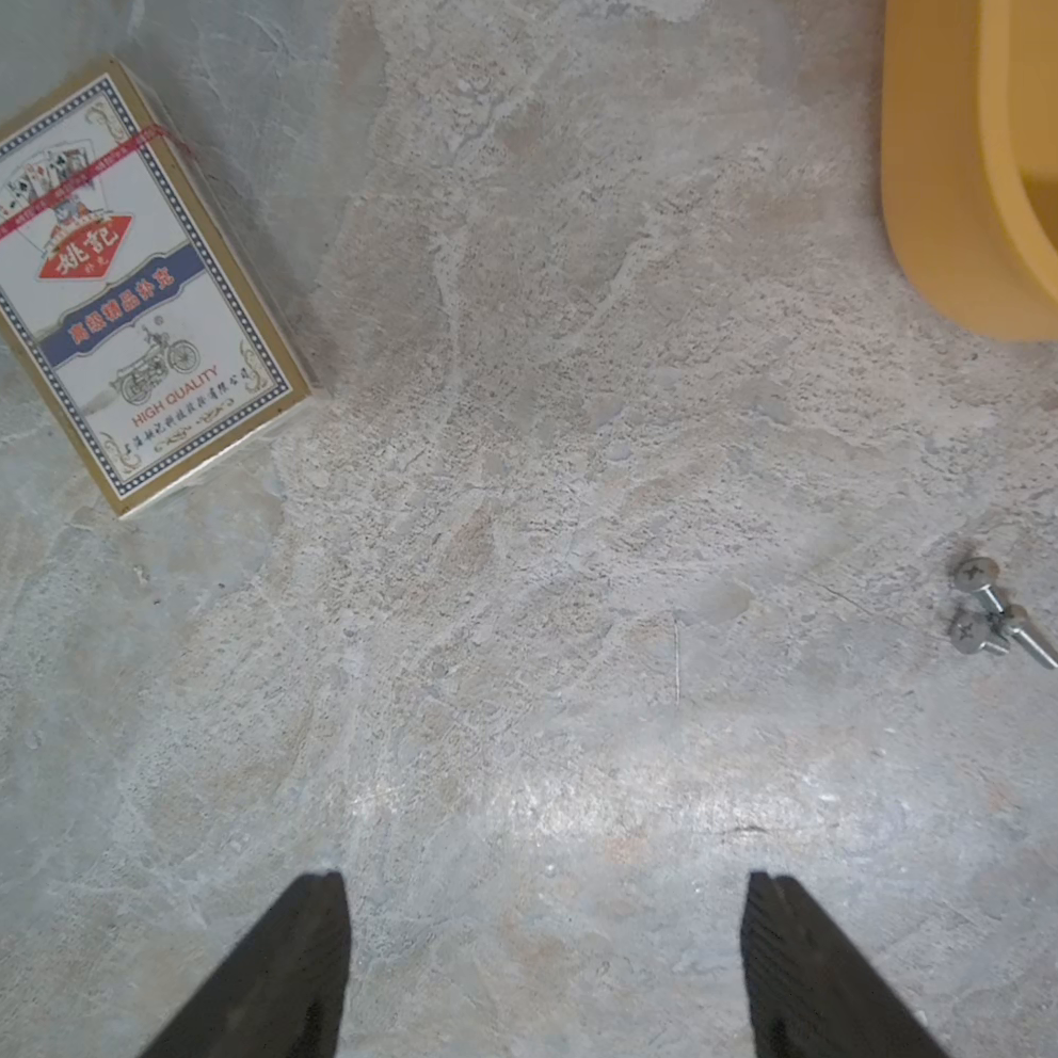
Prompt: Could a parallel gripper set to 30 mm close around the playing-card box?
Response: Nope.

Prompt: What distance is the playing-card box from the camera at in millimeters?
Response: 172

